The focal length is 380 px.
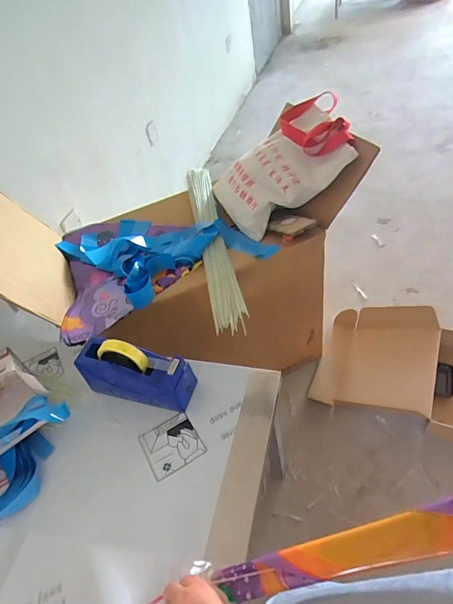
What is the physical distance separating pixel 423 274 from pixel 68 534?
1.33m

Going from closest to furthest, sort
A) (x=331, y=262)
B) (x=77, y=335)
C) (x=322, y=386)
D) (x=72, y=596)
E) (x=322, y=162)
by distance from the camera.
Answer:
(x=72, y=596) → (x=77, y=335) → (x=322, y=162) → (x=322, y=386) → (x=331, y=262)

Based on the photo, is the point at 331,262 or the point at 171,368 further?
the point at 331,262

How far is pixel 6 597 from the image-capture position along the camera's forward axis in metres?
0.52

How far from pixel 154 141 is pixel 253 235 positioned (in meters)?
1.15

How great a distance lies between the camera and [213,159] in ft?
7.08

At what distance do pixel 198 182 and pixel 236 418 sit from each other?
742 millimetres

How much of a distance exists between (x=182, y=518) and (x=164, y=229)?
688 mm

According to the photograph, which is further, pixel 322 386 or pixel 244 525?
pixel 322 386

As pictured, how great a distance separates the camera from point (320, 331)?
1.12m

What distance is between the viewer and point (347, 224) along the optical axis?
5.319 feet

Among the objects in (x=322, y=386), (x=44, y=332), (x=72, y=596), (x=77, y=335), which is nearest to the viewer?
(x=72, y=596)

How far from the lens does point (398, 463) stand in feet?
3.13

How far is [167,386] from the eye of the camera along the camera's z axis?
24.81 inches

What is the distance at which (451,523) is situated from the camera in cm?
41.2

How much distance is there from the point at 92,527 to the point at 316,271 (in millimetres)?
706

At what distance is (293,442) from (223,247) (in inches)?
22.48

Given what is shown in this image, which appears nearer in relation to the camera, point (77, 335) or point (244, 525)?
point (244, 525)

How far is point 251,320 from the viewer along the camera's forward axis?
1.02 metres

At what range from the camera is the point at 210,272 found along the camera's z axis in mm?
803

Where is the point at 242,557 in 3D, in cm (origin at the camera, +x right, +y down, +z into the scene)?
(2.1, 34.6, 51.0)

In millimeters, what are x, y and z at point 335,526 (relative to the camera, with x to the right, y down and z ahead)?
(266, 550, 918)

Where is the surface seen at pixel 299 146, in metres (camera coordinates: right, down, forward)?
(0.170, -0.365, 0.879)
